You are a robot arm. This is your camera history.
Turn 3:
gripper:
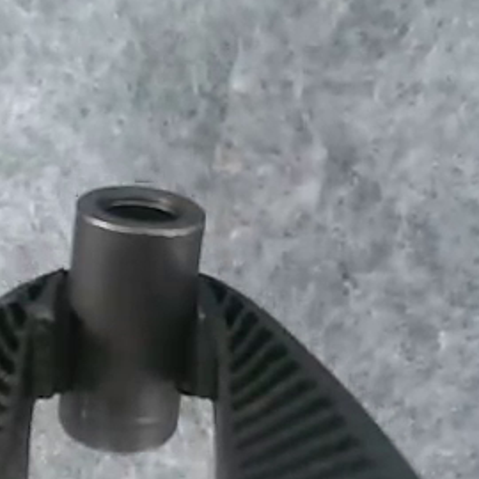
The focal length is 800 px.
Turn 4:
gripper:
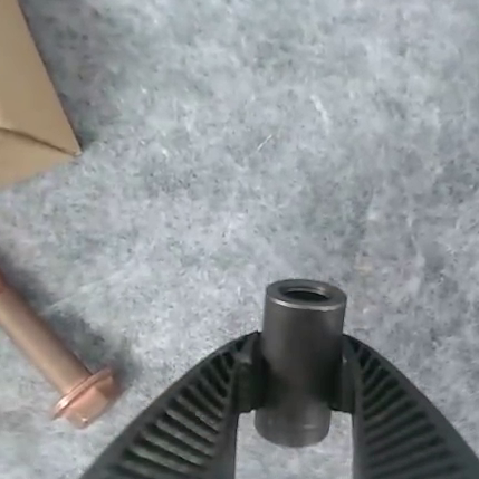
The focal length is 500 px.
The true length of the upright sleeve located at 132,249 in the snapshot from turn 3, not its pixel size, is 4.1cm.
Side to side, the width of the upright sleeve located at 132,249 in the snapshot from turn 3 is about 1.9cm.
